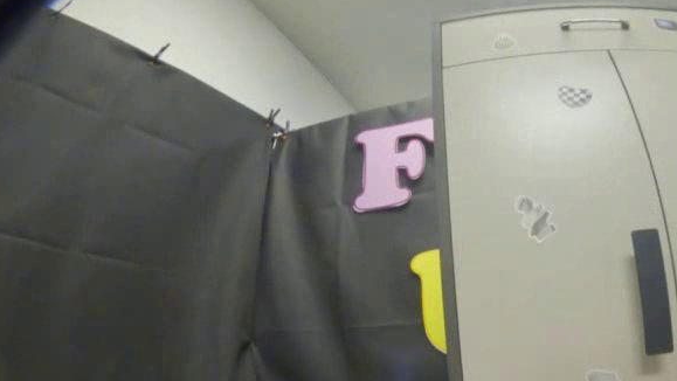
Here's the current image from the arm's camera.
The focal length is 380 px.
Input: Please estimate how far pixel 267,256 lies from pixel 538,309. Answer in millimeters. Number only.
Output: 966
Input: Judging from the image, how far is pixel 668,350 from pixel 529,320? Answer in millimeters. Number only.
Output: 157
Input: Verify: pixel 538,309 has smaller depth from the camera than pixel 416,130. Reply YES or NO.
Output: YES
Input: Range to pixel 668,350? Answer in millimeters. Number only.
Output: 214
Input: Give me the range from the camera to pixel 310,272. Answer in millimeters. Number only.
Output: 1103
